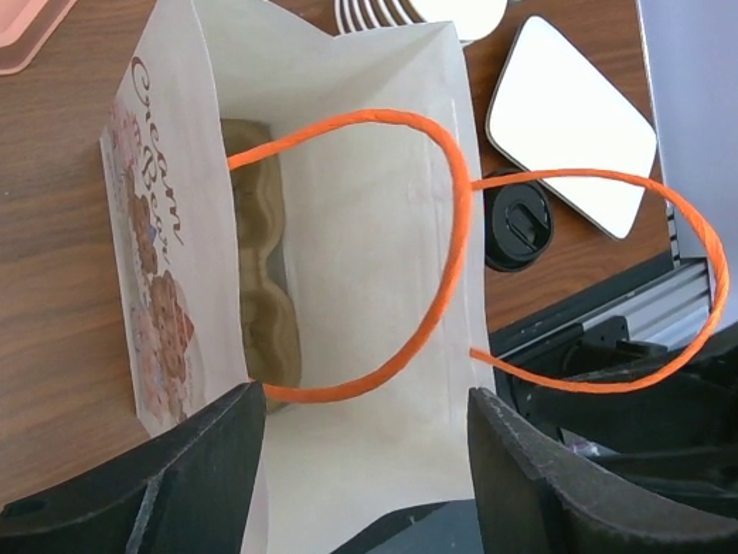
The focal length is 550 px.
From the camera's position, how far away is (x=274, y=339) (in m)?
0.426

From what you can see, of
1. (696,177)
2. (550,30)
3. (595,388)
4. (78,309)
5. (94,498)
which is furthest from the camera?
(696,177)

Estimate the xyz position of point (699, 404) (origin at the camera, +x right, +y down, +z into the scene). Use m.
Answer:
(0.130, 0.050, 0.209)

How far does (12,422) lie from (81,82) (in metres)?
0.244

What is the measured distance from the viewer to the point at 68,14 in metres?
0.401

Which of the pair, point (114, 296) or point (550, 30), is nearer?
point (114, 296)

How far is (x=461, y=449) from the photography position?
0.849 ft

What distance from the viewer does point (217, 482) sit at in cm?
10.6

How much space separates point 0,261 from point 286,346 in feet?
0.664

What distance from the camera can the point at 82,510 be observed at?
0.066 meters

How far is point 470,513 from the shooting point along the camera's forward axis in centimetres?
57.6

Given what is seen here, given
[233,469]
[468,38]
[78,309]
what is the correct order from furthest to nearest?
[78,309] → [468,38] → [233,469]

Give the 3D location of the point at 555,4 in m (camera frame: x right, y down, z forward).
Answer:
(0.214, -0.310, 0.628)

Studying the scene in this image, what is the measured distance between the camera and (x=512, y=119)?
1.849 feet

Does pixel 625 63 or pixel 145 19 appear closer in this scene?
pixel 145 19

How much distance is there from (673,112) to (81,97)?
2.411ft

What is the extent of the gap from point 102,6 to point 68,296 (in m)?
0.211

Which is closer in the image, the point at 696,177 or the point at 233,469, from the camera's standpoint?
the point at 233,469

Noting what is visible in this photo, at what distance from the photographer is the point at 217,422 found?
0.108 m

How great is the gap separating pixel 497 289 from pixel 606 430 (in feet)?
1.223

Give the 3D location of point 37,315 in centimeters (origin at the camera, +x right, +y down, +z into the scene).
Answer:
(-23.2, 2.7, 39.4)

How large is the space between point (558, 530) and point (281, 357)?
37.2 cm

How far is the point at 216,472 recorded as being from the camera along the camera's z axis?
0.343 ft
